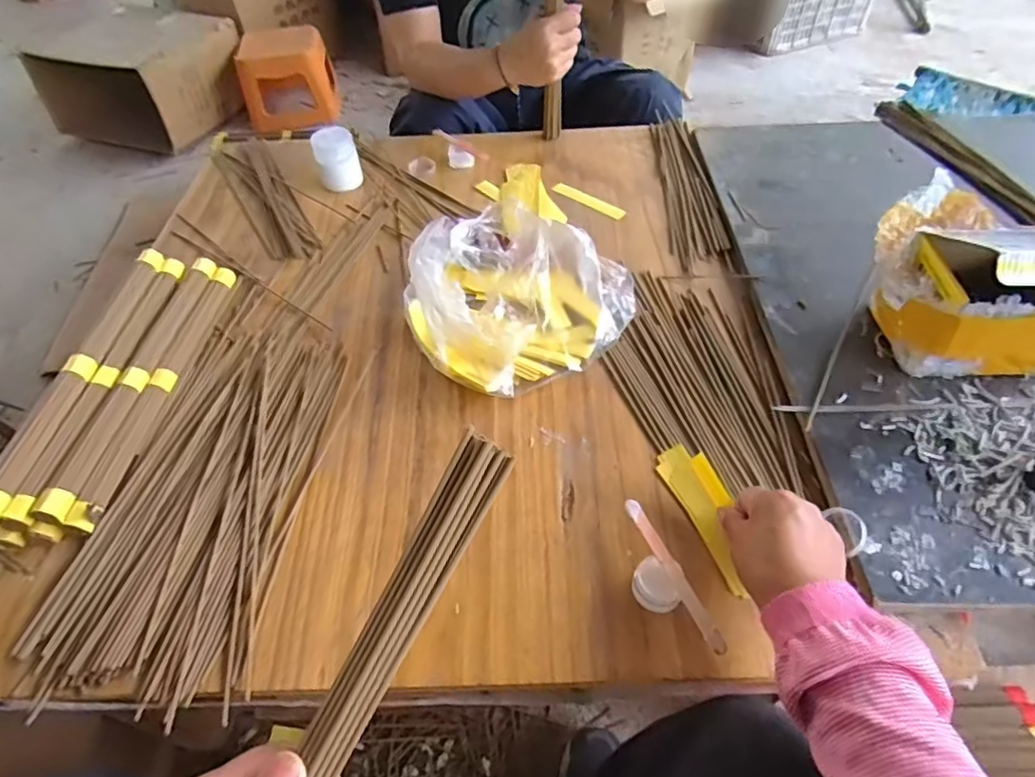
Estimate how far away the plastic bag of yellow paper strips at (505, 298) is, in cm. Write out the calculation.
Endpoints: (403, 298), (634, 298)
True size ~ 24.0 cm
Apparent size = 634 - 403 = 231 px
Focal length ~ 580 px
Depth = focal length * true size / apparent size = 580 * 24.0 / 231 = 60.3 cm
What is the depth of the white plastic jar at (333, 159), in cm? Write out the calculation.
Endpoints: (327, 126), (346, 192)
True size ~ 9.5 cm
Apparent size = sqrt((346 - 327)**2 + (192 - 126)**2) = 69 px
Depth = focal length * true size / apparent size = 580 * 9.5 / 69 = 79.9 cm
